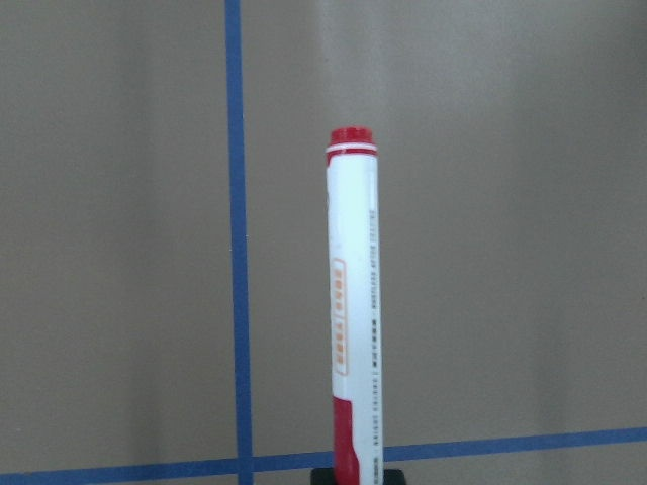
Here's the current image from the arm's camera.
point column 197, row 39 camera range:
31.8 centimeters
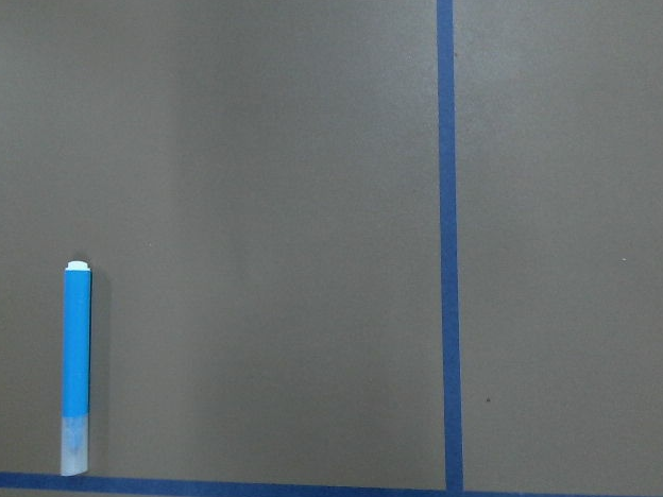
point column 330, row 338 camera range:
30.6 centimeters
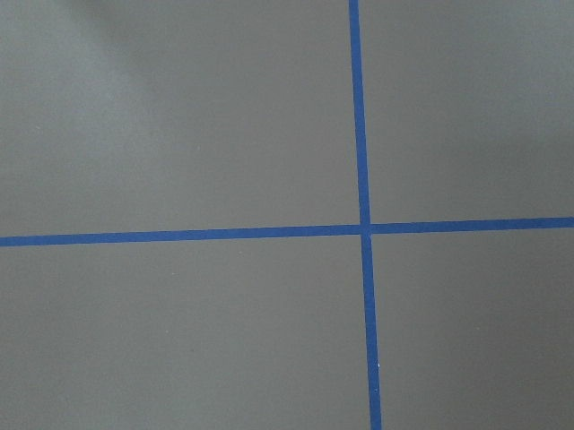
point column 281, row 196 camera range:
42.1 centimeters
